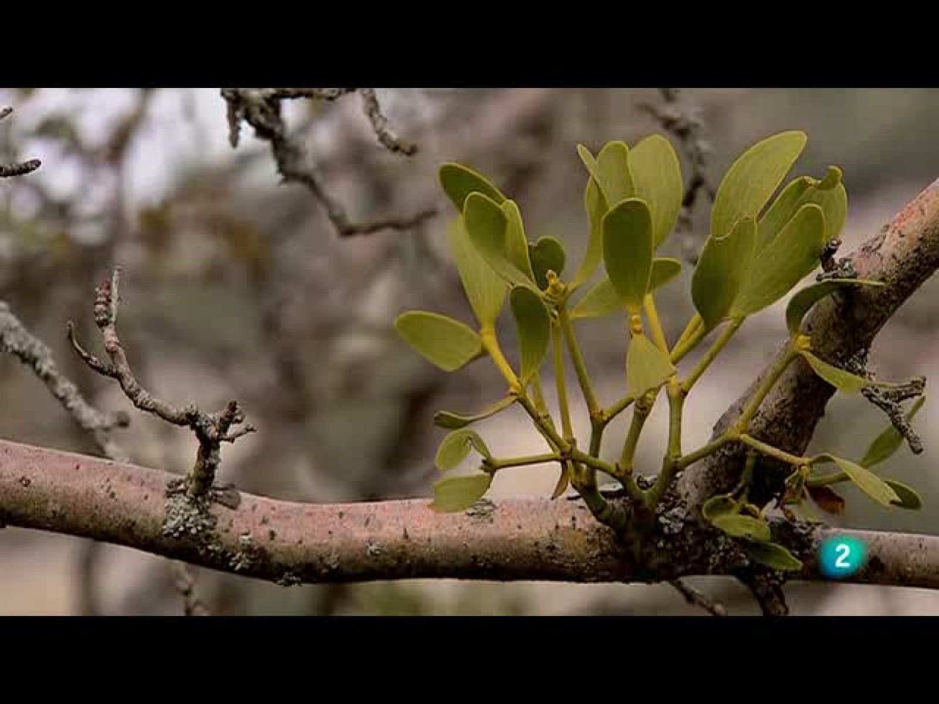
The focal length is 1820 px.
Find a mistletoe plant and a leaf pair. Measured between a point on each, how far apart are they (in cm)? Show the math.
Mistletoe plant: at (628, 289), depth ≈ 56.6 cm
Leaf pair: at (767, 237), depth ≈ 59.7 cm
Difference across the image ≈ 5.2 cm
Depth difference = 59.7 − 56.6 = 3.1 cm
Straight-line distance = √(difference across the image² + depth difference²) = √(5.2² + 3.1²) = 6.1 cm
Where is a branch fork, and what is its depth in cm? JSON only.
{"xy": [156, 406], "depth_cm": 60.7}
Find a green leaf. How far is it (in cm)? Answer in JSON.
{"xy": [628, 251], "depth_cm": 55.2}
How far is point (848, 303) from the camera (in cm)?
59.8
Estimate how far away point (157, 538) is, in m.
0.65
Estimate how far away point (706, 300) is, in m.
0.57
